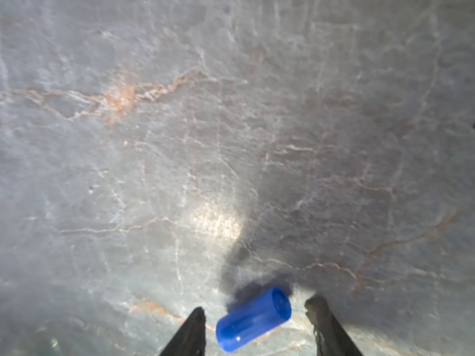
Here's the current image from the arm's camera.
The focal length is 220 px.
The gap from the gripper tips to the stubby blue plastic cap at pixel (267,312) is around 0.009 meters.
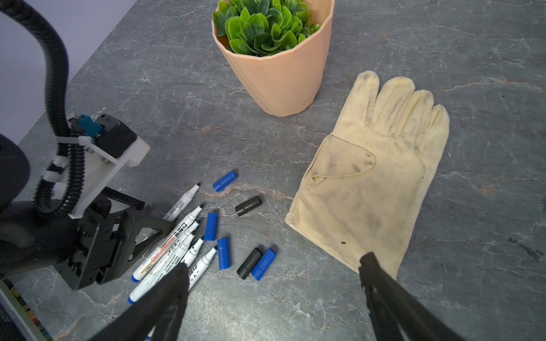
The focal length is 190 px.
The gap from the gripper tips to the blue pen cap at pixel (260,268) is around 0.147 meters.
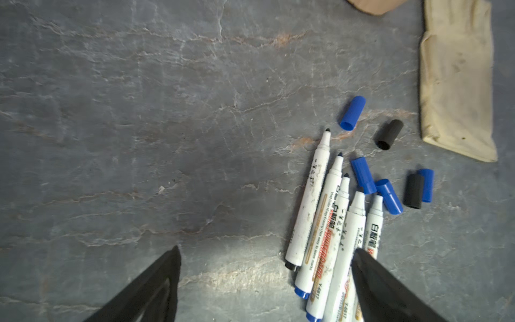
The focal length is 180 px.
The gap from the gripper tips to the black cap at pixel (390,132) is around 0.189 meters.
